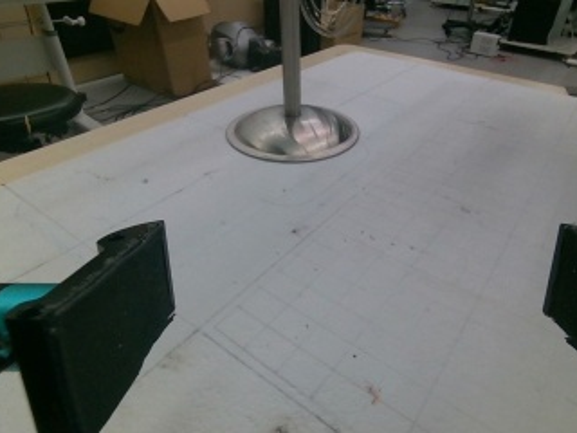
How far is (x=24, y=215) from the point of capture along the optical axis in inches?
13.01

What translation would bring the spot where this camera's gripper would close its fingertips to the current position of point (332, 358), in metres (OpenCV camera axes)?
(0.006, 0.071, 0.104)

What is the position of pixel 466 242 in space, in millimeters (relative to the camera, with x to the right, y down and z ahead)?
(136, 20, 290)

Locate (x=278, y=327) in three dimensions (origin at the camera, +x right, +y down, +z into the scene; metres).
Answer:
(-0.006, 0.066, 0.235)

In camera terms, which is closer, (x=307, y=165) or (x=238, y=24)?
(x=307, y=165)

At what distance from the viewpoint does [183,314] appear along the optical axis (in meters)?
0.245

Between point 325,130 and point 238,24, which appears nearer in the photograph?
point 325,130

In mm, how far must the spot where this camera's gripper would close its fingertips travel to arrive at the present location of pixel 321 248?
178

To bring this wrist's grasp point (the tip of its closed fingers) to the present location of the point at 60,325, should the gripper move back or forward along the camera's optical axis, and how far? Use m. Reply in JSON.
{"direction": "back", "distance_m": 0.052}

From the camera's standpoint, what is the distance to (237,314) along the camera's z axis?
0.243 m

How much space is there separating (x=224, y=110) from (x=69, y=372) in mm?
470

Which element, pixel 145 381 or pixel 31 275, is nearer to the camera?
pixel 145 381

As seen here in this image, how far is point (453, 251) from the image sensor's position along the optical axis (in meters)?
0.282

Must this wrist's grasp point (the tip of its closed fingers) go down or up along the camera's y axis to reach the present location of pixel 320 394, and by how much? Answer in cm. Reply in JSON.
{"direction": "down", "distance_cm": 8.4}

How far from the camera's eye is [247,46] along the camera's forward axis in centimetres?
227.4

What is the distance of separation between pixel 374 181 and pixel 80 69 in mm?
2297

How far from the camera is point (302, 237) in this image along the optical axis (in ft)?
0.987

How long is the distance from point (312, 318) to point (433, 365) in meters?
0.074

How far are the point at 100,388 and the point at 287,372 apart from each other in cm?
15.6

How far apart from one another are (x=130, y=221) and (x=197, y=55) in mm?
2001

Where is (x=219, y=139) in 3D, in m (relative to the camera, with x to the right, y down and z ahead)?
(-0.075, -0.084, 0.437)

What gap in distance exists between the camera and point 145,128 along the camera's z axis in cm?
46.2

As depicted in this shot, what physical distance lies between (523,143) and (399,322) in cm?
30.9

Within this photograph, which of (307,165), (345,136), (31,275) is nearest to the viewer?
(31,275)

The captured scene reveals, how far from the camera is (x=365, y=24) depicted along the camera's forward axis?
10.736 feet

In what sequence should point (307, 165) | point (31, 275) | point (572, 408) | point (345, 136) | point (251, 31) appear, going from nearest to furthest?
point (572, 408) < point (31, 275) < point (307, 165) < point (345, 136) < point (251, 31)

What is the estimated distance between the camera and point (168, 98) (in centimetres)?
214.7
